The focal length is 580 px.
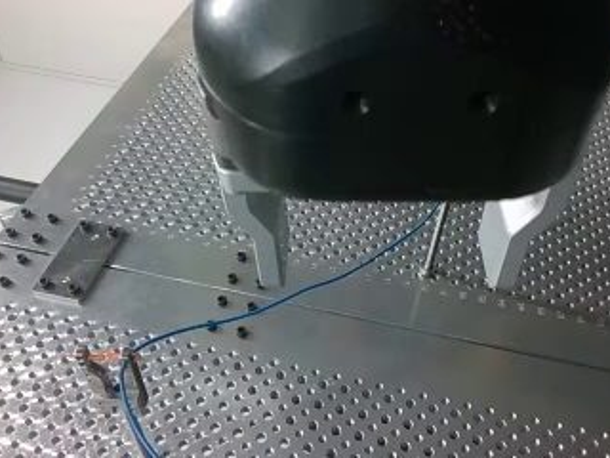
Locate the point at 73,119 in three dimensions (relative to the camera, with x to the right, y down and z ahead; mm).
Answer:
(-725, -343, 1894)

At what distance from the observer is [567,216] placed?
676 millimetres

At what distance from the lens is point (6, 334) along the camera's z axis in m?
0.552

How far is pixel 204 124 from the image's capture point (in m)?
0.779

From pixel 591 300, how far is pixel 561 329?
0.184 feet

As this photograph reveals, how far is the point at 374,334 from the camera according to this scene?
557 mm

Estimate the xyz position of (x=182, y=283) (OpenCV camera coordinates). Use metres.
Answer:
(-0.124, 0.055, 0.597)

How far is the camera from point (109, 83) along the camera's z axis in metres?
2.007

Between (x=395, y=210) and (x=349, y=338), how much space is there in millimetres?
188

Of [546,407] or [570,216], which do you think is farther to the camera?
[570,216]

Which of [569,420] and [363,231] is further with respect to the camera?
[363,231]

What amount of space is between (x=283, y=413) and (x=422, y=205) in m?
0.306

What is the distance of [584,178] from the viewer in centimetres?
72.3

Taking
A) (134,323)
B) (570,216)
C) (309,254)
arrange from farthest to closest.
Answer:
(570,216), (309,254), (134,323)

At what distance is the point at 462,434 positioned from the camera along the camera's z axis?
48.8cm

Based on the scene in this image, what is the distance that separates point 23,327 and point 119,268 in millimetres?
101

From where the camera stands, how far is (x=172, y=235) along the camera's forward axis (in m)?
0.641

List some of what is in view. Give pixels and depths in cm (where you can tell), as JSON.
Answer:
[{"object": "thin post", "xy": [431, 245], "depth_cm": 58.2}, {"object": "small black clip", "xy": [109, 374]}, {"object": "cable", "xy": [294, 294]}]
